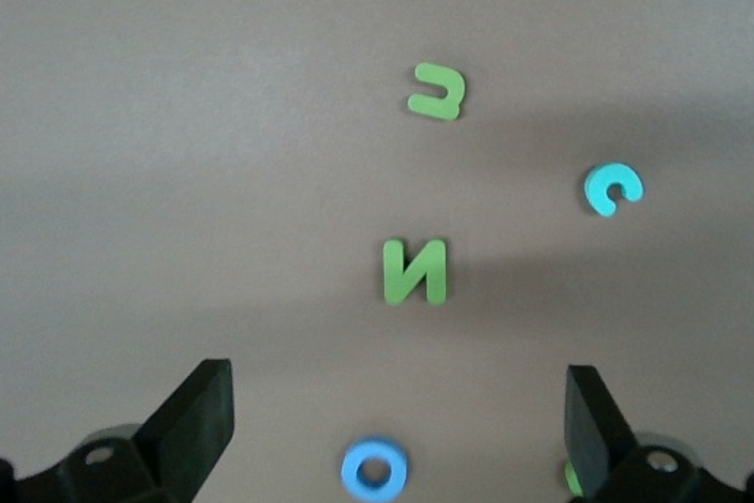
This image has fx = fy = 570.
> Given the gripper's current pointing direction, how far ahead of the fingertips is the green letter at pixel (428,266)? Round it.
Roughly 11 centimeters.
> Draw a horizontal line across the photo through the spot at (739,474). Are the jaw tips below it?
No.
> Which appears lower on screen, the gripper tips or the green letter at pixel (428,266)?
The gripper tips.
